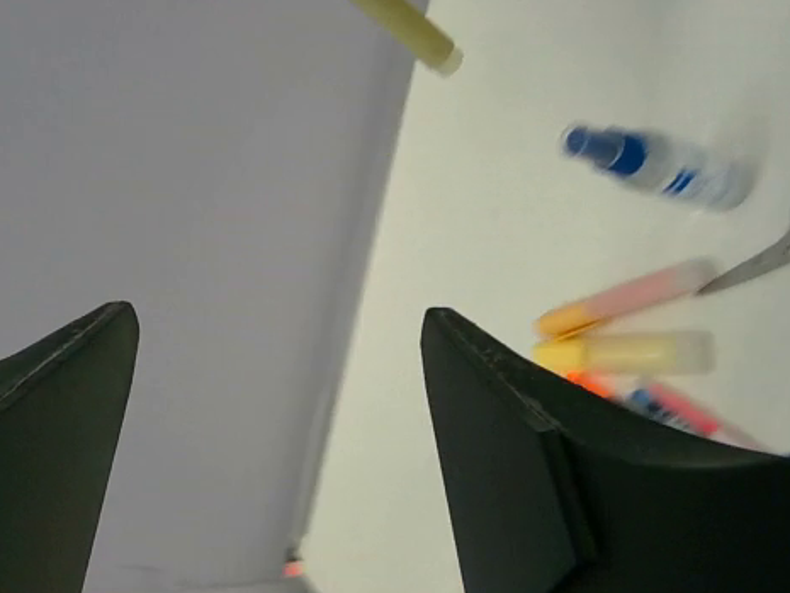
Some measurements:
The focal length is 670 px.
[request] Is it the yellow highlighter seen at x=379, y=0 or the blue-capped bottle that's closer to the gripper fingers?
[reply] The yellow highlighter.
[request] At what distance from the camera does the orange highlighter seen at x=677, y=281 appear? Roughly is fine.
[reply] 39 centimeters.
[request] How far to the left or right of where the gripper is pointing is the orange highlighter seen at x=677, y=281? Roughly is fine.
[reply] 23 centimeters to the right.
